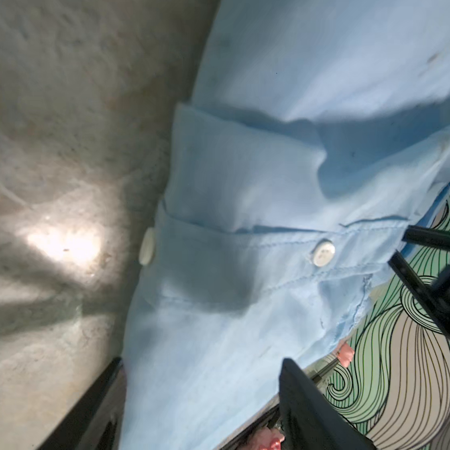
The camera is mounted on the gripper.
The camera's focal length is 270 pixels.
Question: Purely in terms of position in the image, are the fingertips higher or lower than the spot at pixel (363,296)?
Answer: Lower.

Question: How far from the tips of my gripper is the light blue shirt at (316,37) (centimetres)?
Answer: 9.9 centimeters.

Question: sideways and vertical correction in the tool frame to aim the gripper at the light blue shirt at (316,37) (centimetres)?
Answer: 2.7 centimeters to the right, 9.4 centimeters up.

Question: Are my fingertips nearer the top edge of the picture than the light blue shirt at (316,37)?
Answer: No.

